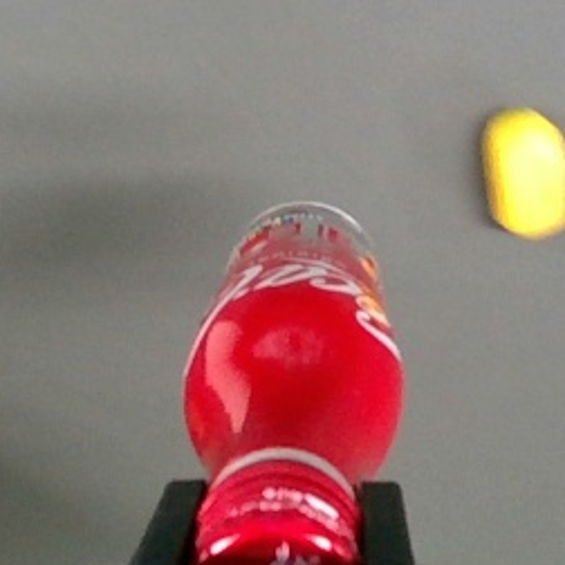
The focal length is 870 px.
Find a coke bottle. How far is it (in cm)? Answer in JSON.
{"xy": [292, 422], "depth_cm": 16.0}
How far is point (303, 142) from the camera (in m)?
0.560
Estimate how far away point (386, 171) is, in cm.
56.9
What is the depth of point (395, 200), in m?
0.576
